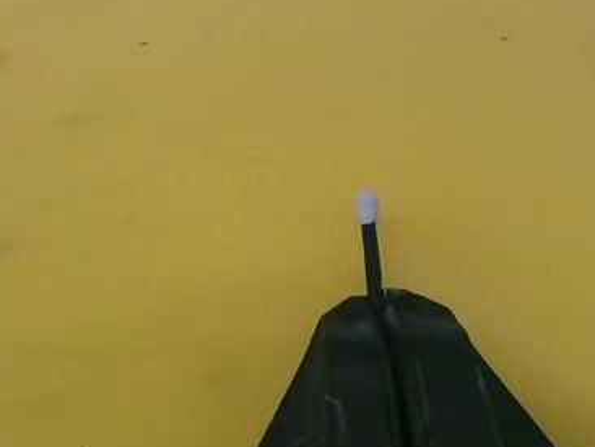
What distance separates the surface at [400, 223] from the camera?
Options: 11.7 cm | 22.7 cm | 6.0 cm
11.7 cm

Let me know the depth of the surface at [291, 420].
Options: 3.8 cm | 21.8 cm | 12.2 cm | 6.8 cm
6.8 cm

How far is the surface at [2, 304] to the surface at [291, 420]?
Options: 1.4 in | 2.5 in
2.5 in

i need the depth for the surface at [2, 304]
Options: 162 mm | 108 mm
108 mm

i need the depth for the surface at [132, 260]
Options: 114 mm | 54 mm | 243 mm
114 mm

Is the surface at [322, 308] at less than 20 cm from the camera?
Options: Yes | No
Yes

